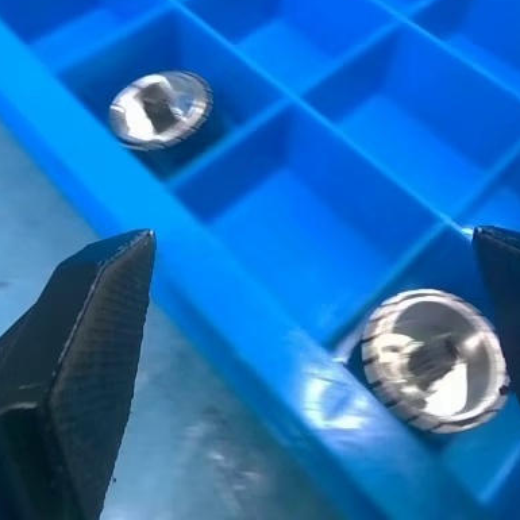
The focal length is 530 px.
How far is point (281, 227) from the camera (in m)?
0.17
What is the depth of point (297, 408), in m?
0.10
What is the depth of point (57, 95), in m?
0.14
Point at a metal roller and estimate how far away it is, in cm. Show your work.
Location: (427, 358)
Opposite edges: (378, 305), (491, 418)
Size in pixels = √((491 − 378)² + (418 − 305)²) = 160 px
Physical size ≈ 3.7 cm
Distance from the camera = focal length × physical size ÷ size in pixels = 530 × 3.7 ÷ 160 = 12.3 cm
